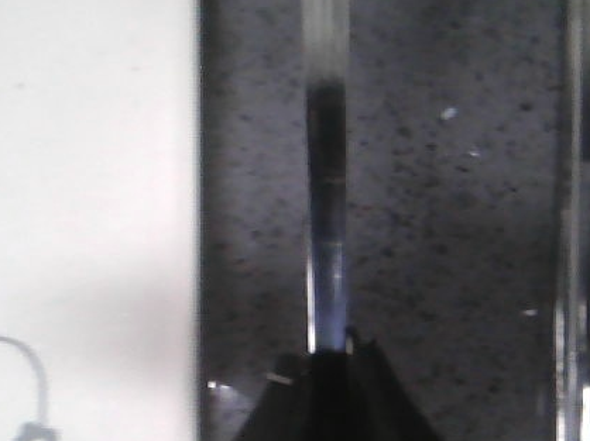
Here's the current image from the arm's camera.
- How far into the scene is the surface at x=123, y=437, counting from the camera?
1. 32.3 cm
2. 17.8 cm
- 2.
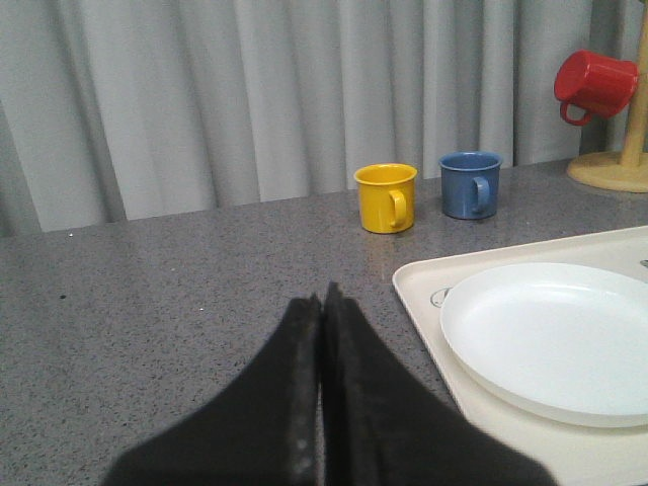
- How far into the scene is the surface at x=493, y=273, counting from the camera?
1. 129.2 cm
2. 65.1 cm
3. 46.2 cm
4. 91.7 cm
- 3.
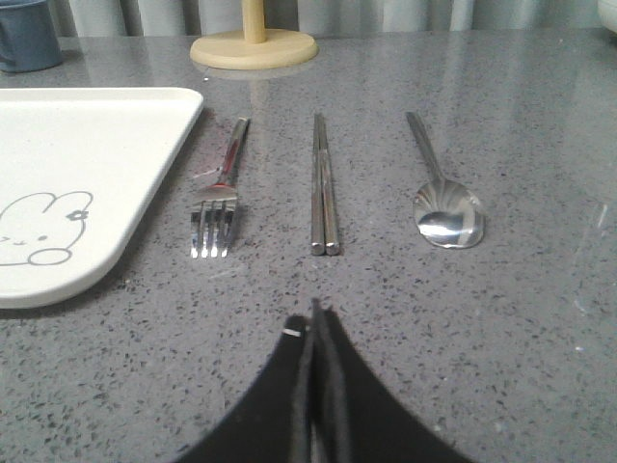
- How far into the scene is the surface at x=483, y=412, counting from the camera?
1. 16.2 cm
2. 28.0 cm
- 1.
